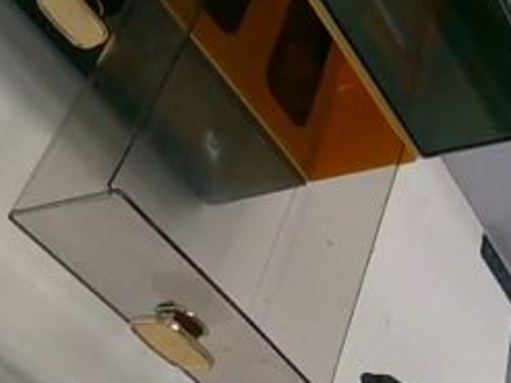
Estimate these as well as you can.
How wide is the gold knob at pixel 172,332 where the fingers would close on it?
around 2.2cm
